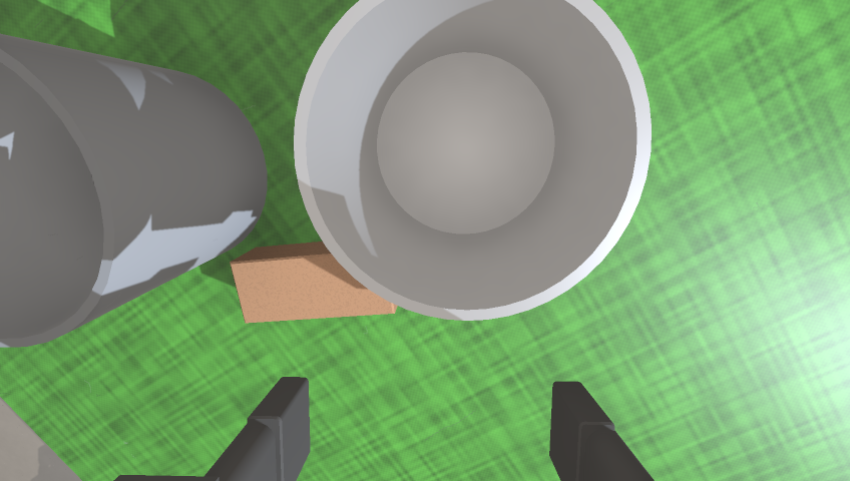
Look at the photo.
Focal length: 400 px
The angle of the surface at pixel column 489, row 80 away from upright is 90°.
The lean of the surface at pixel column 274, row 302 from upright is 90°.
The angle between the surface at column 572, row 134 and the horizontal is 84°.
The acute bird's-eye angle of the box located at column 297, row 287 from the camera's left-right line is 6°.
